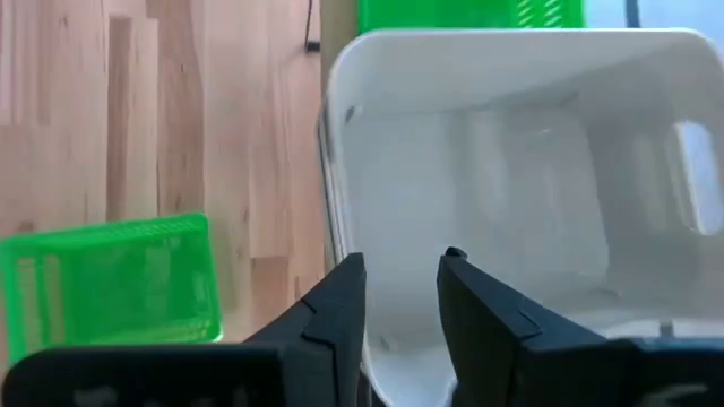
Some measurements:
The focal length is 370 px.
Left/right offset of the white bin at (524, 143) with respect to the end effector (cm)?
Right: 9.3 centimetres

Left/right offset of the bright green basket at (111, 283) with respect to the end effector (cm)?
Left: 25.5 centimetres

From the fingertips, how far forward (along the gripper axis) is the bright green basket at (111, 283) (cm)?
20.2 centimetres

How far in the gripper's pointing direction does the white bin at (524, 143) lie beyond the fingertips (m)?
0.147 metres

